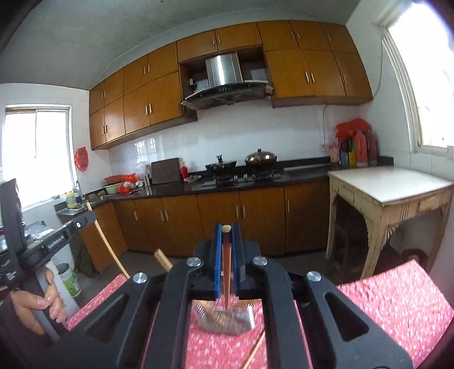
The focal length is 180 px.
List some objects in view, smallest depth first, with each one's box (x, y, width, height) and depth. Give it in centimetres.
1. red bottle: [366, 130, 12, 36], 125.2 cm
2. red bottle: [354, 130, 14, 37], 126.3 cm
3. range hood: [181, 52, 91, 58], 134.4 cm
4. red plastic bag: [336, 118, 35, 21], 143.3 cm
5. metal cooking pot: [245, 148, 32, 21], 152.8 cm
6. metal cooking pot: [205, 155, 32, 20], 157.8 cm
7. gas stove: [201, 169, 80, 18], 161.8 cm
8. red plastic bag: [74, 146, 15, 26], 170.7 cm
9. red plastic bag: [117, 183, 14, 10], 198.8 cm
10. red bottle: [180, 162, 9, 18], 199.8 cm
11. dark cutting board: [151, 158, 30, 27], 206.1 cm
12. red plastic bag: [121, 173, 16, 10], 212.6 cm

